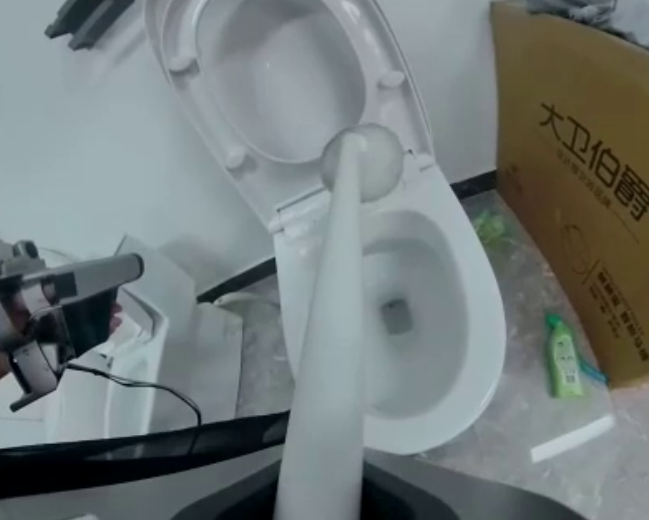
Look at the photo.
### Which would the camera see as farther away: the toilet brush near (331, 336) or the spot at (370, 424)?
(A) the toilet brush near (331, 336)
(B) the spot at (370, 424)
(B) the spot at (370, 424)

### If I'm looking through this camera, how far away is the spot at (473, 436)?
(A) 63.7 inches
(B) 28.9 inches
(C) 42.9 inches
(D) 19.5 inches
(D) 19.5 inches

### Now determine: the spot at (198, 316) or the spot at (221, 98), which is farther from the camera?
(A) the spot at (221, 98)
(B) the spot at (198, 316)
(B) the spot at (198, 316)

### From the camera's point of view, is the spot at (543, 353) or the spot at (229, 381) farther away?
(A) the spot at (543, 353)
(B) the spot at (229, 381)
(B) the spot at (229, 381)

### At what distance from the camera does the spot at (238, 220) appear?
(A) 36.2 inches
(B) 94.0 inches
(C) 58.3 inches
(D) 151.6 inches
(A) 36.2 inches

